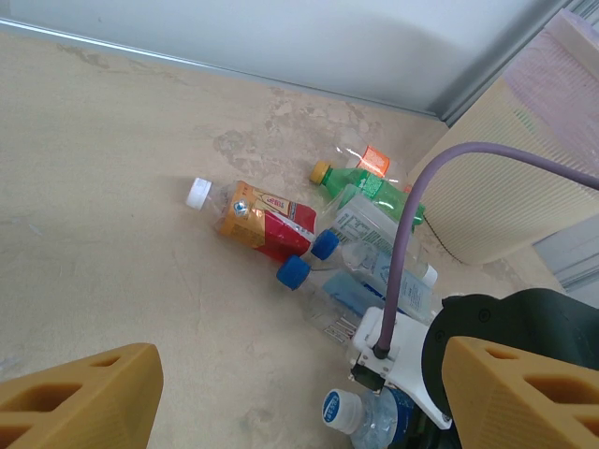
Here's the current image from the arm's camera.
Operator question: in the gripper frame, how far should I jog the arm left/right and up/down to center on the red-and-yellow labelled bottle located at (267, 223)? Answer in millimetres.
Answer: 30 millimetres left, then 85 millimetres down
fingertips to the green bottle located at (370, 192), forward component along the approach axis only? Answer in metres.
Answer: 0.374 metres
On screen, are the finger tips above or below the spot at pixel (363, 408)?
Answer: above
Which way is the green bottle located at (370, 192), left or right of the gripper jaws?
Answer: right
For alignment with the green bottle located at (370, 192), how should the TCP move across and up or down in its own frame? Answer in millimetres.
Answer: 93 millimetres right, then 101 millimetres down
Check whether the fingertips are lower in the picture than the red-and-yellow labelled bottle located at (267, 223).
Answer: yes
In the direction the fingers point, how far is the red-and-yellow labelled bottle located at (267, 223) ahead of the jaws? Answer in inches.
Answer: 9.8 inches
